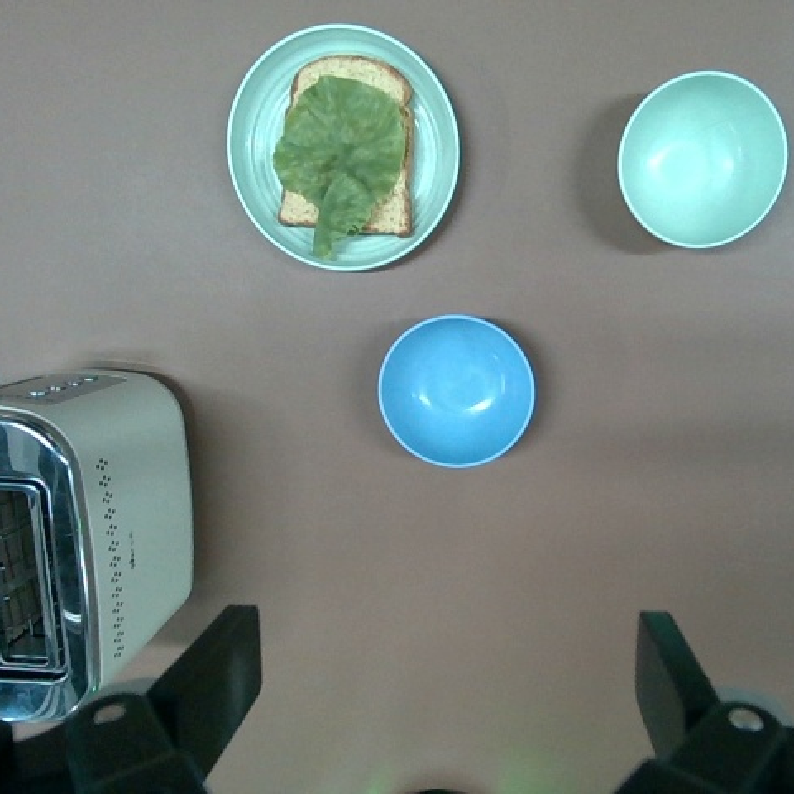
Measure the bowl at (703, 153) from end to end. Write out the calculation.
Real size ≈ 13.7 cm
Opposite edges: (702, 71), (702, 247)
Size in the image = 247 - 71 = 176 px
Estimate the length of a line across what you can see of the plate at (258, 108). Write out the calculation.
Real size ≈ 19.9 cm
Opposite edges: (227, 148), (459, 148)
Size in the image = 459 - 227 = 232 px
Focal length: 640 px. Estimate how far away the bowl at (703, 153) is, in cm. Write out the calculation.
Depth = focal length * real size / size in the image = 640 * 13.7 / 176 = 49.8 cm
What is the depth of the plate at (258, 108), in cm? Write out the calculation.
Depth = focal length * real size / size in the image = 640 * 19.9 / 232 = 54.9 cm
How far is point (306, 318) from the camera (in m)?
0.600
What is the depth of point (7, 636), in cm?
48.8
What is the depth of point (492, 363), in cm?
59.2
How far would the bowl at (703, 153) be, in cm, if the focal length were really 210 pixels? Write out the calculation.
Depth = focal length * real size / size in the image = 210 * 13.7 / 176 = 16.3 cm
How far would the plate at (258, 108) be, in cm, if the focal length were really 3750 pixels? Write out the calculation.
Depth = focal length * real size / size in the image = 3750 * 19.9 / 232 = 321.7 cm
